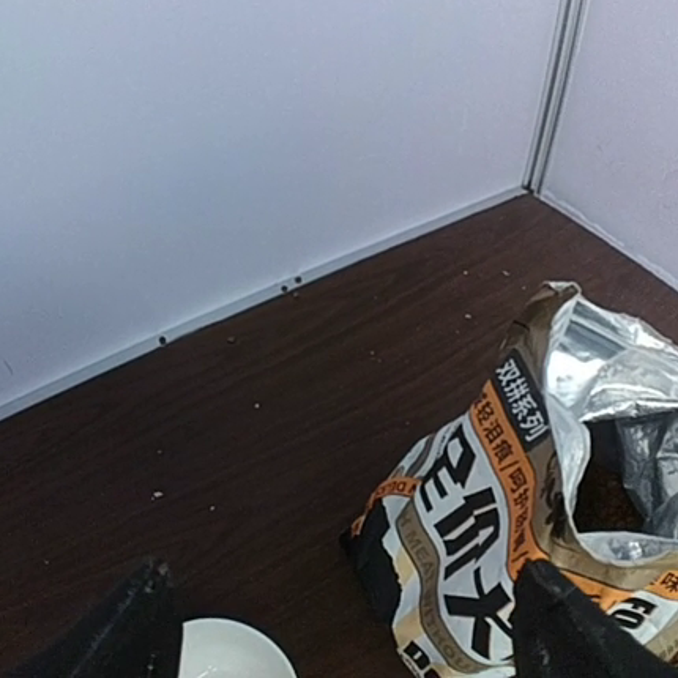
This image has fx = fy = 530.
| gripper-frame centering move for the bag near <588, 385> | right 13.5 cm, down 6.0 cm |
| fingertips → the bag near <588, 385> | 22.5 cm |
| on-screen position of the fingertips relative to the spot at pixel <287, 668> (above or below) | above |
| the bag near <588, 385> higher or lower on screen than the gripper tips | higher |
